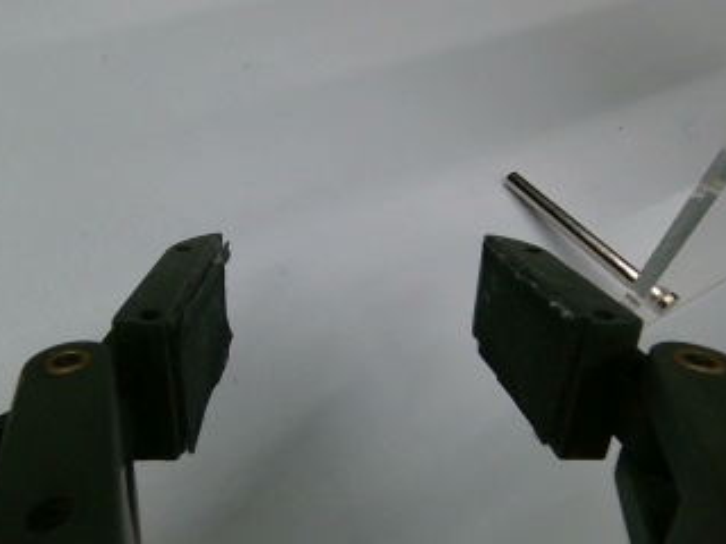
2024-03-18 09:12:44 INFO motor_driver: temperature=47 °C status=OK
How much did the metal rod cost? I can't tell the rod's price from a photo.
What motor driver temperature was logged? 47 °C
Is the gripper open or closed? The gripper is open.
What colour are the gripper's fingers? Black
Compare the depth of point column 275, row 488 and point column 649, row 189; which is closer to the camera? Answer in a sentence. The nearer one is point column 275, row 488.
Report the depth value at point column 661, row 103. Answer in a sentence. It's about 24.1 centimetres away.
